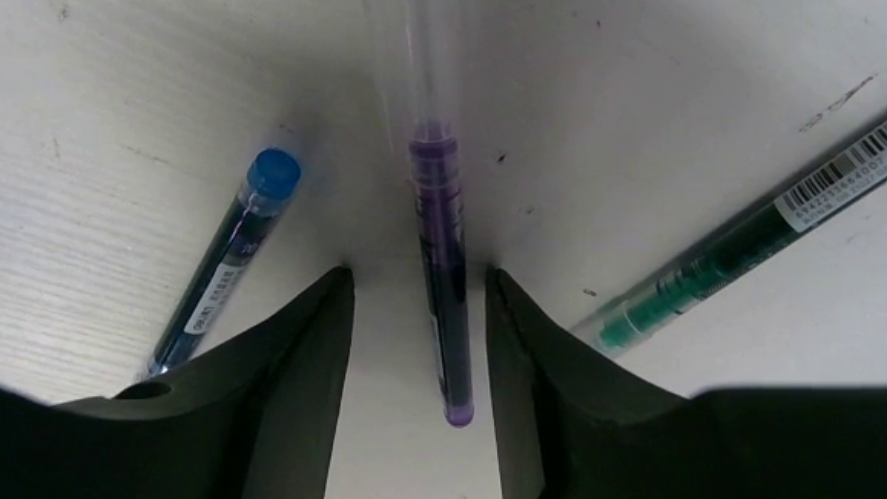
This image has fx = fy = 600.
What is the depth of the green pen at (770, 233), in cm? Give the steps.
Physical size ≈ 1.0 cm
Endpoints: (754, 209), (780, 249)
Apparent size = √((780 - 754)² + (249 - 209)²) = 48 px
Distance from the camera = focal length × physical size / apparent size = 600 × 1.0 / 48 = 12.5 cm
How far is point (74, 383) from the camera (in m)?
0.184
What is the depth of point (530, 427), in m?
0.075
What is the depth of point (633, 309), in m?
0.154
